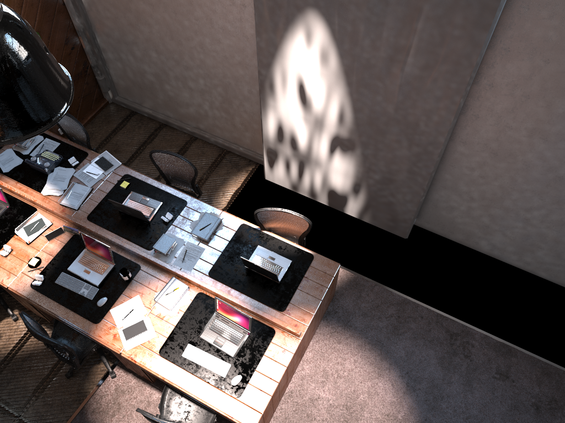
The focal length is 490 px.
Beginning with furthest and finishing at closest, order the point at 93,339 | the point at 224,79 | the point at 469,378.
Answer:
the point at 224,79 → the point at 469,378 → the point at 93,339

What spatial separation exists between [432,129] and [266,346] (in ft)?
7.90

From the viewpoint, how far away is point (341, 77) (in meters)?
4.29

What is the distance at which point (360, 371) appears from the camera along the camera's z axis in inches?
196

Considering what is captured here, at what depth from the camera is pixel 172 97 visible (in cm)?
640

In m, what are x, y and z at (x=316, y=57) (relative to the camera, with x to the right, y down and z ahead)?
(0.30, -1.34, 4.25)

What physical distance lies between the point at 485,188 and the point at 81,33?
513 cm

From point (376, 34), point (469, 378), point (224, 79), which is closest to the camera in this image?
point (376, 34)

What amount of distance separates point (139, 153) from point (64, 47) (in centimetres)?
158

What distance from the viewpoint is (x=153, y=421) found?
3.80 metres

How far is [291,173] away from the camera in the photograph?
19.0ft

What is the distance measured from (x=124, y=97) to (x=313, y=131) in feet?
10.9

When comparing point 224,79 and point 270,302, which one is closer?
point 270,302

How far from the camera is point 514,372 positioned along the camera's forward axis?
4969mm

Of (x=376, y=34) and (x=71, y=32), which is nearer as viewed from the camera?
(x=376, y=34)

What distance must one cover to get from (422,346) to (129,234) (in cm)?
327

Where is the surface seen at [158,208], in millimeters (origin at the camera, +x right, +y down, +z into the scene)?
(-1313, -32, 5188)

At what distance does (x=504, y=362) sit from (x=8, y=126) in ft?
16.5

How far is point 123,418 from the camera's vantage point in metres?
4.75

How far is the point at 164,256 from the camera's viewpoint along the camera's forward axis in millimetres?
4898

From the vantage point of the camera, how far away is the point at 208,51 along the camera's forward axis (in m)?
5.38

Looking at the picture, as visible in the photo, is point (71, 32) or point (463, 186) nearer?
point (463, 186)

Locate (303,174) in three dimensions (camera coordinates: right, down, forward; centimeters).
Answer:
(25, -43, 571)
